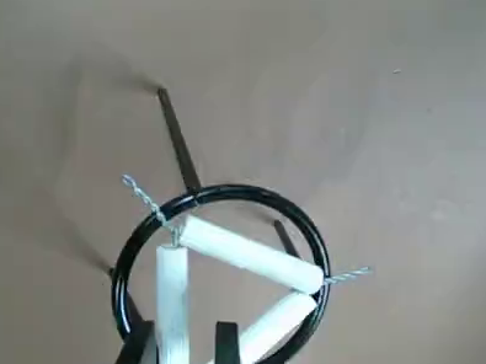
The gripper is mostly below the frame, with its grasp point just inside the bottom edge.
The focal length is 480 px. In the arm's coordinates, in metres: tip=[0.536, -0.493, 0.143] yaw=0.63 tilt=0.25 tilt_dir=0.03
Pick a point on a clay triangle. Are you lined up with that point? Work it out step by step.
Clay triangle: pixel (230, 292)
Where the gripper would land: (187, 348)
Gap right in the image ≈ 0.048 m
Gap up in the image ≈ -0.058 m, after correcting for the viewing angle (in raw pixels, the point is above the landing spot)
Image right, in the arm's axes = (cos(yaw), sin(yaw)) = (cos(0.63), sin(0.63)) = (0.808, 0.589)
Image up, in the arm's axes = (-sin(yaw), cos(yaw)) = (-0.589, 0.808)
Move = gap right × image right + gap up × image up = 0.048 × (0.808, 0.589) + (-0.058) × (-0.589, 0.808) = (0.073, -0.019) m
Goal = tip + move = (0.536, -0.493) + (0.073, -0.019) = (0.609, -0.512) m
Length of the move = √(0.073² + (-0.019)²) = 0.075 m
Lined up (within 0.02 m)? 0.075 ≥ 0.02, so no
